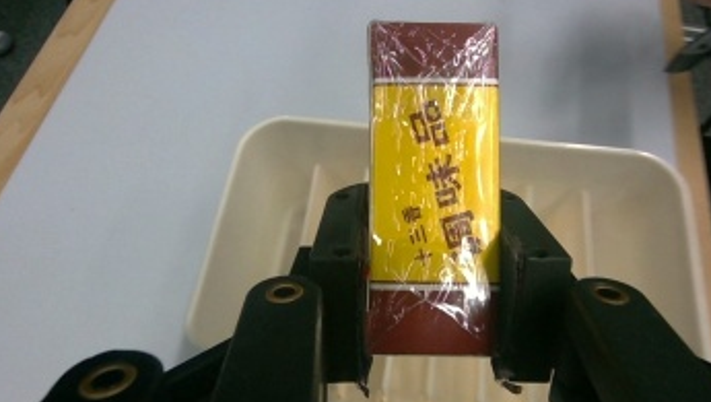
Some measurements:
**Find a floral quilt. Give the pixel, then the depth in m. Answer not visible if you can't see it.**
not visible

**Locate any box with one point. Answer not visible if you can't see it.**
(x=433, y=182)

